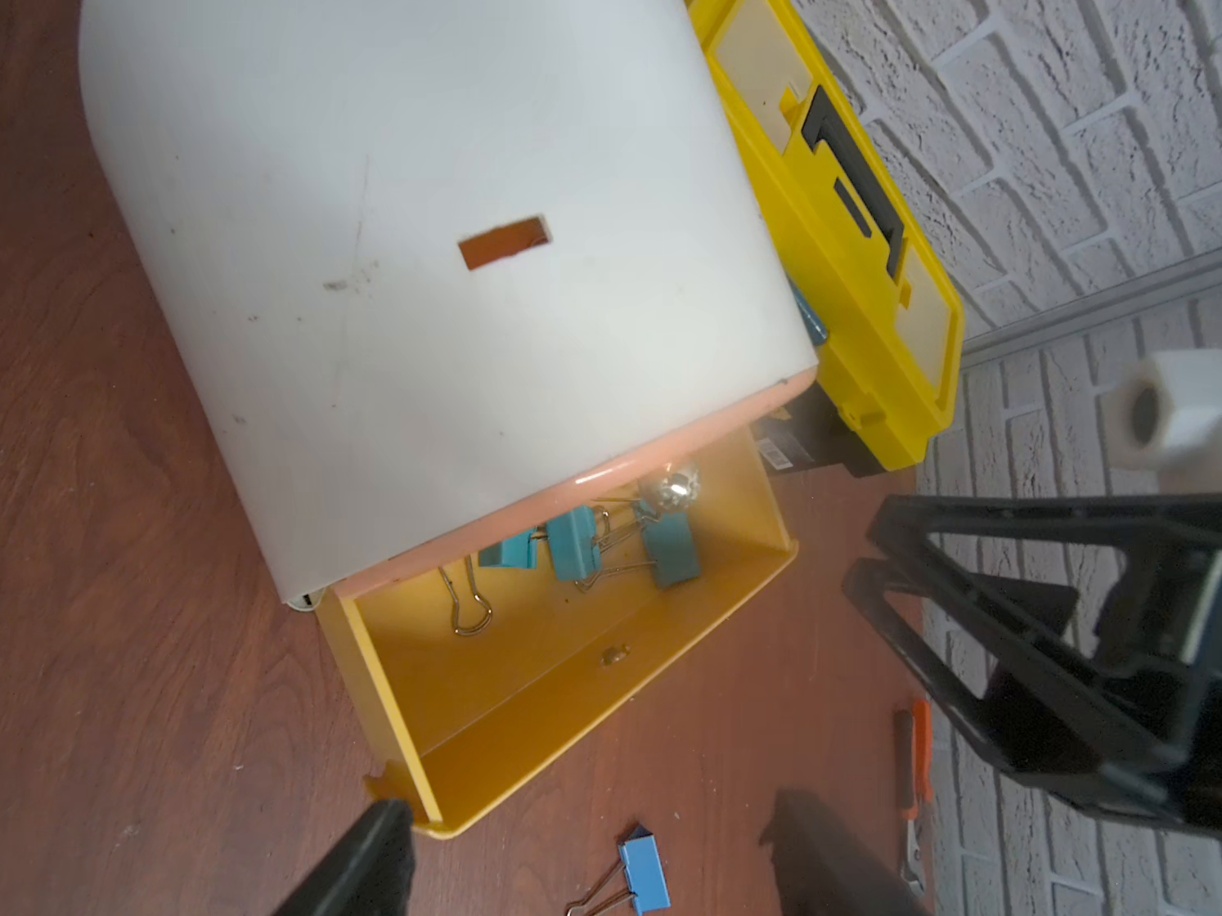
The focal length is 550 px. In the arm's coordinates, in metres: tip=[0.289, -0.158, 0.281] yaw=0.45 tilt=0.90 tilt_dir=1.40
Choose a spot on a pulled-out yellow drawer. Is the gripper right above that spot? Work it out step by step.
Pulled-out yellow drawer: at (558, 671)
Going straight down, the gripper lands at: (411, 729)
Gap right in the picture ≈ 0.089 m
Gap up in the picture ≈ 0.010 m
Picture right, in the arm's axes = (cos(yaw), sin(yaw)) = (cos(0.45), sin(0.45)) = (0.900, 0.435)
Picture up, in the arm's axes = (-sin(yaw), cos(yaw)) = (-0.435, 0.900)
Move = gap right · picture right + gap up · picture up = 0.089 · (0.900, 0.435) + 0.010 · (-0.435, 0.900) = (0.076, 0.048) m
Target = tip + move = (0.289, -0.158) + (0.076, 0.048) = (0.365, -0.110) m
Distance to move = √(0.076² + 0.048²) = 0.090 m
Lined up (within 0.02 m)? 0.090 ≥ 0.02, so no
